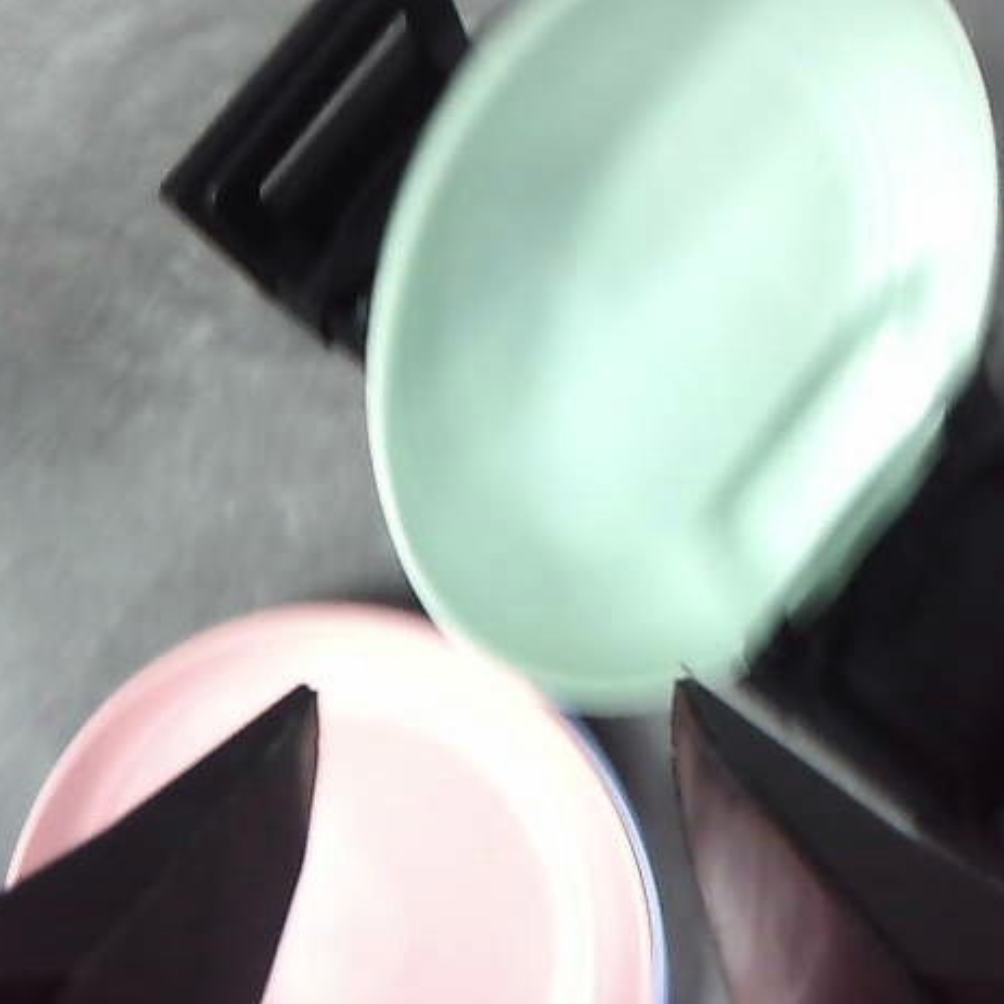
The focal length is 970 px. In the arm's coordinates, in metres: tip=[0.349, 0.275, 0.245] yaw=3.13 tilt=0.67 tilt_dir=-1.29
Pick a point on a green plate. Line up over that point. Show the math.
Green plate: at (690, 332)
Spot straight below the gripper: (630, 735)
Error right in the picture ≈ 0.026 m
Error up in the picture ≈ 0.107 m
Picture right, in the arm's axes = (cos(yaw), sin(yaw)) = (cos(3.13), sin(3.13)) = (-1.000, 0.012)
Picture up, in the arm's axes = (-sin(yaw), cos(yaw)) = (-0.012, -1.000)
Move = error right · picture right + error up · picture up = 0.026 · (-1.000, 0.012) + 0.107 · (-0.012, -1.000) = (-0.027, -0.107) m
Goal = tip + move = (0.349, 0.275) + (-0.027, -0.107) = (0.322, 0.168) m
Length of the move = √((-0.027)² + (-0.107)²) = 0.110 m
Lined up before moving (within 0.02 m)? 0.110 ≥ 0.02, so no
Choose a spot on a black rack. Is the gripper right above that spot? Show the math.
Black rack: at (311, 146)
Spot straight below the gripper: (630, 735)
Error right in the picture ≈ -0.089 m
Error up in the picture ≈ 0.181 m
Picture right, in the arm's axes = (cos(yaw), sin(yaw)) = (cos(3.13), sin(3.13)) = (-1.000, 0.012)
Picture up, in the arm's axes = (-sin(yaw), cos(yaw)) = (-0.012, -1.000)
Move = error right · picture right + error up · picture up = -0.089 · (-1.000, 0.012) + 0.181 · (-0.012, -1.000) = (0.087, -0.182) m
Goal = tip + move = (0.349, 0.275) + (0.087, -0.182) = (0.436, 0.093) m
Length of the move = √(0.087² + (-0.182)²) = 0.202 m
Lined up (within 0.02 m)? 0.202 ≥ 0.02, so no
